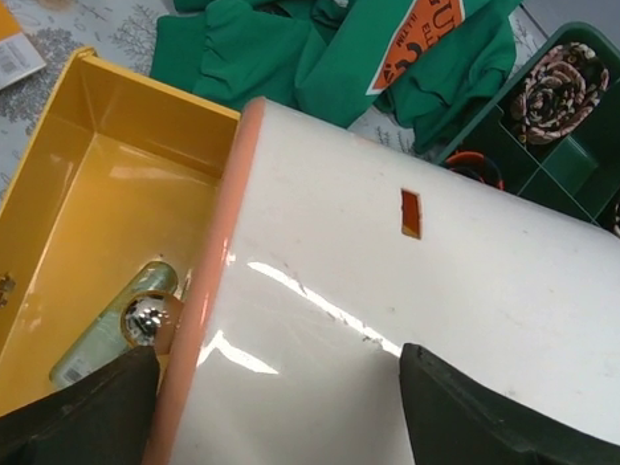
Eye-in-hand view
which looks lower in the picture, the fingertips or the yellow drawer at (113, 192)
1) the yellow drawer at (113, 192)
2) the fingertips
2
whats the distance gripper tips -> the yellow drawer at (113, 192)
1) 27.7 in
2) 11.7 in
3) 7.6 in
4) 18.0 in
3
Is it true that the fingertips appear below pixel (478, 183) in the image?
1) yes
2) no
1
